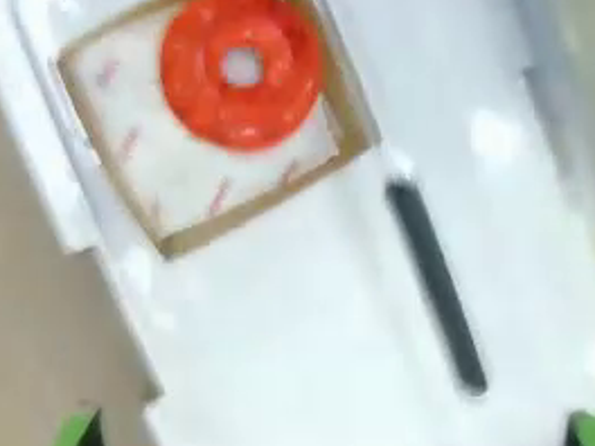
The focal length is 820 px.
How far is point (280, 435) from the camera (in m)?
0.486
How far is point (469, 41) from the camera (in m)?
0.493
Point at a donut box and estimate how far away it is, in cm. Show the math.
Location: (185, 185)
Opposite edges: (103, 162), (334, 36)
Size in the image = √((334 − 103)² + (162 − 36)²) = 263 px
Real size ≈ 14.5 cm
Distance = focal length × real size ÷ size in the image = 820 × 14.5 ÷ 263 = 45.2 cm
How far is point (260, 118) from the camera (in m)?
0.434
